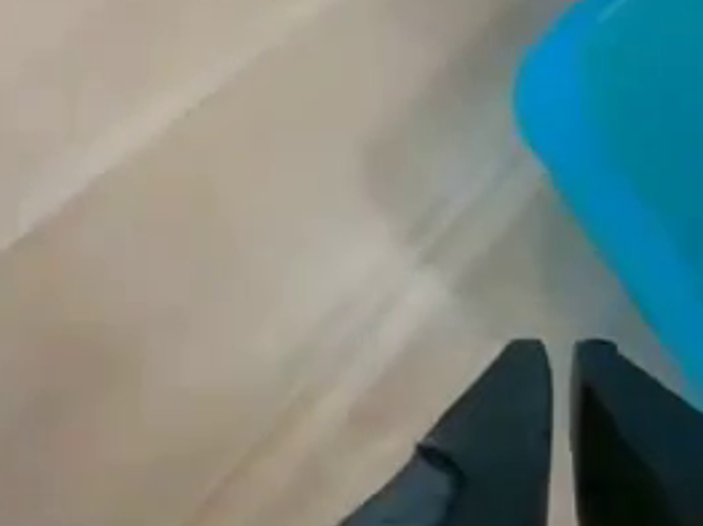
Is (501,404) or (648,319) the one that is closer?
(501,404)

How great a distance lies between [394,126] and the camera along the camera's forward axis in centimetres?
18.5

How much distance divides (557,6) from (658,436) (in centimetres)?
15.2

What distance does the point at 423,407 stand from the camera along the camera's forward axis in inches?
6.98

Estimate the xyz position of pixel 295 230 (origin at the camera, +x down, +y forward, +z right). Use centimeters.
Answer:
(-0.6, 17.5, -1.0)

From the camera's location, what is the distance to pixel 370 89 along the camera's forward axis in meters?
0.18

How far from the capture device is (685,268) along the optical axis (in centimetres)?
20.1

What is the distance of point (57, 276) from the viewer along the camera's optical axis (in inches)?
6.30

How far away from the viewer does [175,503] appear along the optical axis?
160 mm

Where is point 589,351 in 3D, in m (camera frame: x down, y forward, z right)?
(0.010, 0.100, 0.028)

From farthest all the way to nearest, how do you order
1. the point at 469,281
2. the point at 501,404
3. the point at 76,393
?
the point at 469,281
the point at 76,393
the point at 501,404

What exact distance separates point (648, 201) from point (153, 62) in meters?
0.11

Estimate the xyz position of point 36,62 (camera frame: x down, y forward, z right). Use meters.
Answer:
(-0.036, 0.164, -0.055)

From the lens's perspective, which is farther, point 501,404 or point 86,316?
point 86,316

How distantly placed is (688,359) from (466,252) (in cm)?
5.6

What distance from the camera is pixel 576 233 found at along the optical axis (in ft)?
0.64

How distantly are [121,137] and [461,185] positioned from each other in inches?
2.71

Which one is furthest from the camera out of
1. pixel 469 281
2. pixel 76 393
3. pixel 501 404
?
pixel 469 281

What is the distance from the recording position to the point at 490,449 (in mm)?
74

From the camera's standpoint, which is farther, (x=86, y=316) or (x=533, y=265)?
(x=533, y=265)

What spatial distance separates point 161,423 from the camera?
0.16 m

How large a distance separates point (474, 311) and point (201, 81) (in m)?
0.07

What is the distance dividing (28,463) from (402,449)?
66mm
